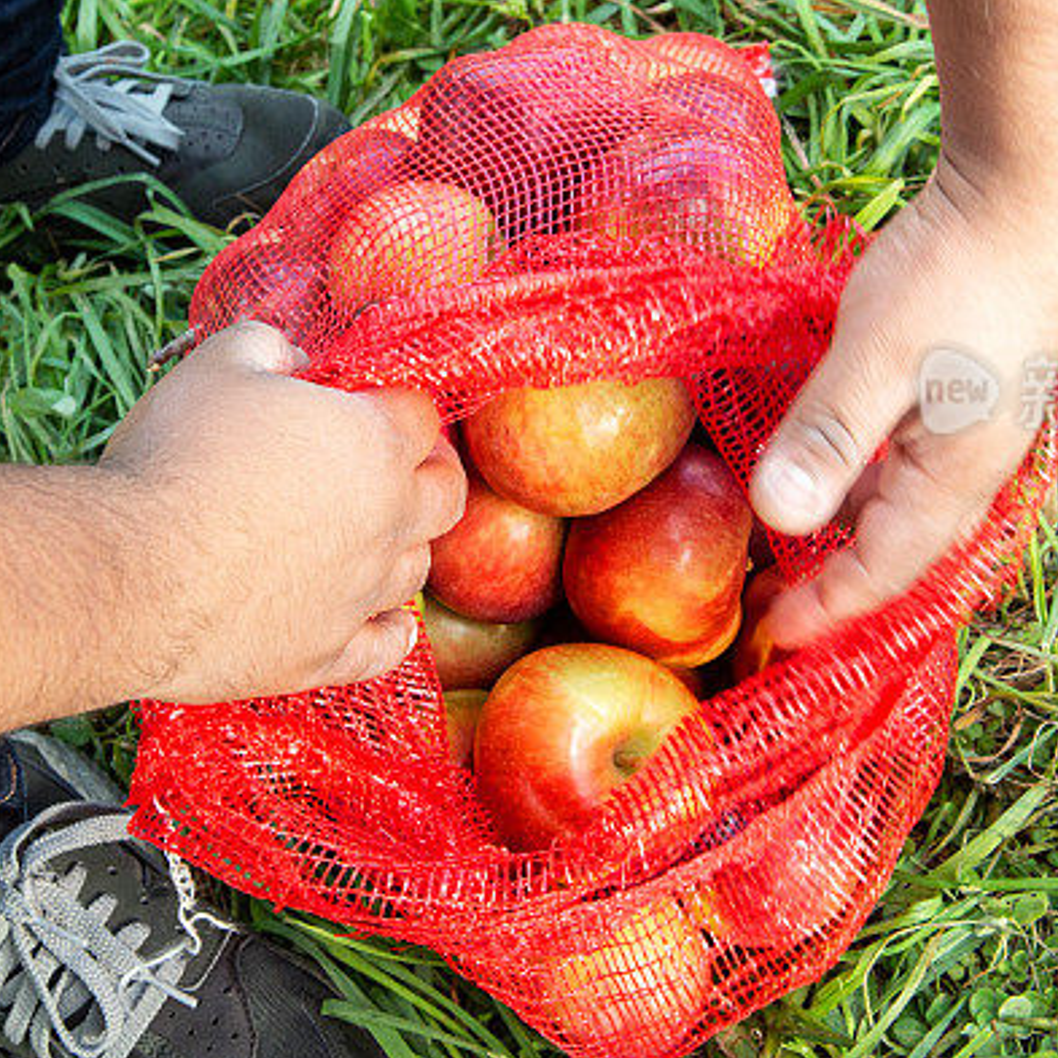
1. Teleop here, how wide is the red apple seen at (666, 563) so I can set the jaws (millimetres)?
75 mm.
2. What's the distance from my viewpoint to the black sneaker seen at (127, 149) (millimetres)?
821 mm.
3. Does a 40 mm opening suffice to grasp the yellow-green apple seen at (577, 741) across its width? Yes or no?
No.
